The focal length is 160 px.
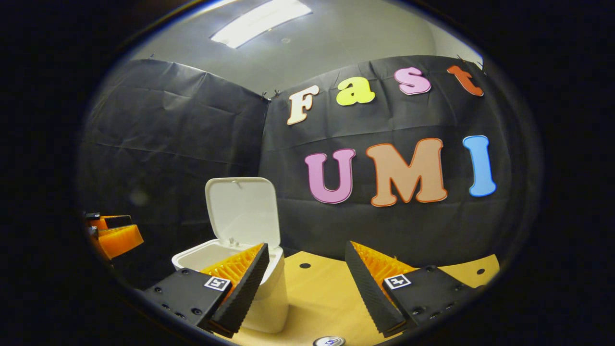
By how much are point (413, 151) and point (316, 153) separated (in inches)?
21.68

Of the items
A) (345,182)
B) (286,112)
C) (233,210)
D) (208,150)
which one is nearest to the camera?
(233,210)

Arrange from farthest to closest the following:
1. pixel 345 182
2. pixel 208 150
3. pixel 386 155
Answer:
1. pixel 208 150
2. pixel 345 182
3. pixel 386 155

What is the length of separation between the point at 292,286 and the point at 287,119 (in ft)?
3.986

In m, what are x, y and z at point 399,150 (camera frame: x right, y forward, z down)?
(0.444, 0.609, -0.196)

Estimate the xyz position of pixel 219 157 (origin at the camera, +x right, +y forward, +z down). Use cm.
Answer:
(-59.6, 102.5, -25.0)

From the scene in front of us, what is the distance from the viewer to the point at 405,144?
23.09 inches

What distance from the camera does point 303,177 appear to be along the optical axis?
975 mm

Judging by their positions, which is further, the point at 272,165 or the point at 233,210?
the point at 272,165

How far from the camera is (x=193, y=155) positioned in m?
0.890

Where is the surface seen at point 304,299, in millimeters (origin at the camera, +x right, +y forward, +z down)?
(10, 422, 441)

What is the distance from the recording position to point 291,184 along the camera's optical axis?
1043 millimetres

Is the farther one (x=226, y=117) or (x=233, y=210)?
(x=226, y=117)

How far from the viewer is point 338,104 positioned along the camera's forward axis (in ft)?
2.739

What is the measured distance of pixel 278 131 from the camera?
46.74 inches

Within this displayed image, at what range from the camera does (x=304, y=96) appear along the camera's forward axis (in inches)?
40.71

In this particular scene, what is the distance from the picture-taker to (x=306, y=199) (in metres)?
0.953

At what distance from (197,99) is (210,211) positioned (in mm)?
1127

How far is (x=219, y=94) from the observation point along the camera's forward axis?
954 mm

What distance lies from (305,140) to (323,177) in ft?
1.046

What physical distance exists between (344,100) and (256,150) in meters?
0.836

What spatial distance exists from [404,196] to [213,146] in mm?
1218
